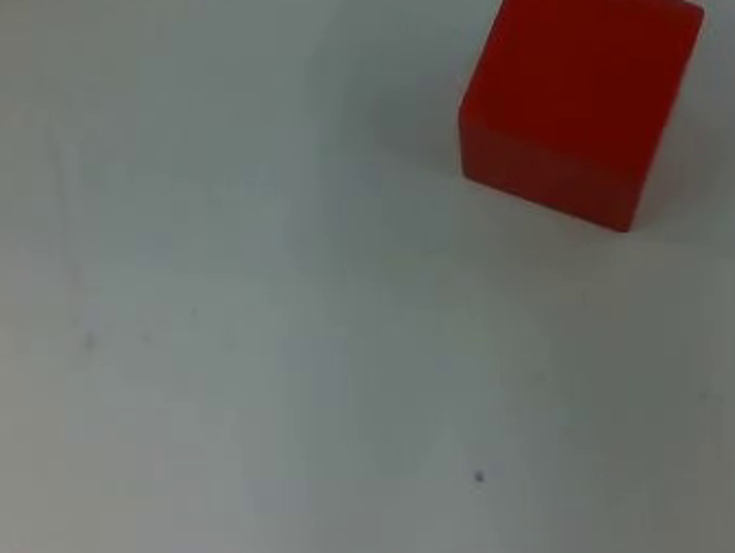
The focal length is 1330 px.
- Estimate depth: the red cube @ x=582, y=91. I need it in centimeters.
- around 32.8 centimeters
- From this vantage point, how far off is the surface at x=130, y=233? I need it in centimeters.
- around 38.0 centimeters
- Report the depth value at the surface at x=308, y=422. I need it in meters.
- around 0.360 meters
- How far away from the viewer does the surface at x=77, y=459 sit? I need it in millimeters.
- around 363 millimeters
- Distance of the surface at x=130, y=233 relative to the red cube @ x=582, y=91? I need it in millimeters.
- around 134 millimeters
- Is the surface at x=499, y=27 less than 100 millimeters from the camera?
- no
